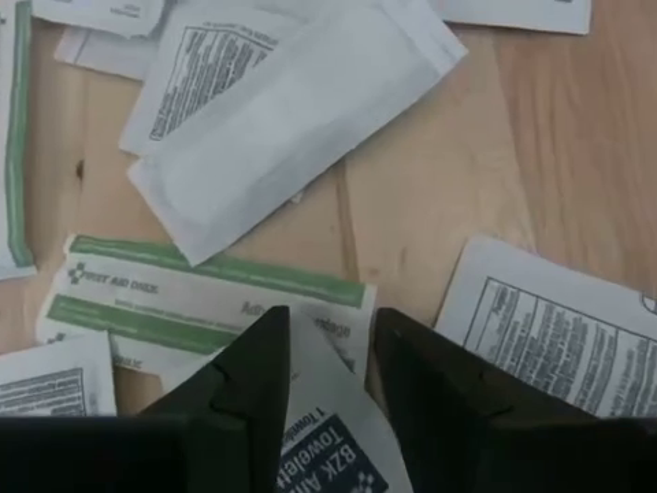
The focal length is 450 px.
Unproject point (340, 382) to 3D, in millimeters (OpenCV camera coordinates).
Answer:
(3, 32, 107)

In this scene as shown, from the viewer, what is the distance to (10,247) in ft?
0.387

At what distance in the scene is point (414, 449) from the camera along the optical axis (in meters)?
0.085

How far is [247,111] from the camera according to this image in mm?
118

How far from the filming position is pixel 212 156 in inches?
4.62

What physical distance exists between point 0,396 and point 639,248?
0.526ft

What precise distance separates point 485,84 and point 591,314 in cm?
6.0

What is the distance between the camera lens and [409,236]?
11.1 cm

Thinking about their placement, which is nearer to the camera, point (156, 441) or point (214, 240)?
point (156, 441)

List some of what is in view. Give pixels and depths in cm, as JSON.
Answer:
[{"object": "white towelette packet", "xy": [325, 438], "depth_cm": 10.5}]

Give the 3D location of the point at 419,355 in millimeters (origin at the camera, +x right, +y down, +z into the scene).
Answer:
(16, 19, 82)

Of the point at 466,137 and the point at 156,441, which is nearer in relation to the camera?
the point at 156,441

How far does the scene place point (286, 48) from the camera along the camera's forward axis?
0.393ft

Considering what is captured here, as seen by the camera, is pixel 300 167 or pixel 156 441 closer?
pixel 156 441

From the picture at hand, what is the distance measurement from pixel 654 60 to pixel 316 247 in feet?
0.306

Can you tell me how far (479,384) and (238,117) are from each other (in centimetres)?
8.7

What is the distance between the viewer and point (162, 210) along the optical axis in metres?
0.116

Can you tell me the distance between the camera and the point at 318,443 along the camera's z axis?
10.5cm
